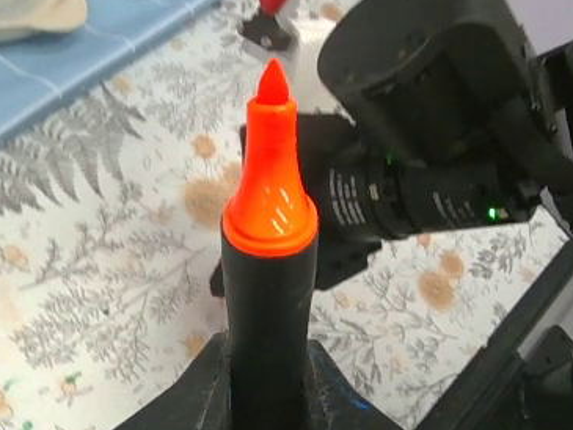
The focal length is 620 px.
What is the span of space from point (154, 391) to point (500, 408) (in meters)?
0.298

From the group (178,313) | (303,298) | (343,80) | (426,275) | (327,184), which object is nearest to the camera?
(303,298)

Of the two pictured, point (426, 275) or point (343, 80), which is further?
point (426, 275)

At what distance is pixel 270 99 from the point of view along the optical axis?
98mm

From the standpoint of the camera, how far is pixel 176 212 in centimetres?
46.1

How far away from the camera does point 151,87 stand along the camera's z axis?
51.4cm

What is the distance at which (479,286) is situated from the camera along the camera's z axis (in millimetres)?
582

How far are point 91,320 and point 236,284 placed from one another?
31.2 centimetres

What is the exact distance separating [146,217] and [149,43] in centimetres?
16.4

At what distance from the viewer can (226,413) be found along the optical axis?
99mm

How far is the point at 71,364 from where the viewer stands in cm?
36.5

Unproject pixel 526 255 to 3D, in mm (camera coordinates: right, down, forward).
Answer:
(250, 42, 642)

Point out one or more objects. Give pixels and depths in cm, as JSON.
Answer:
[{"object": "short black marker", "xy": [262, 366], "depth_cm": 10.8}]

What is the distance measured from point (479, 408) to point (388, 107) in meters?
0.358

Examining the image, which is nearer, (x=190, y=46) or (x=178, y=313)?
(x=178, y=313)

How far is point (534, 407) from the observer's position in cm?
50.8

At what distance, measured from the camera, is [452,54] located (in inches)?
8.90

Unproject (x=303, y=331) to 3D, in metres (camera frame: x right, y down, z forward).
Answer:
(0.003, 0.021, 0.110)
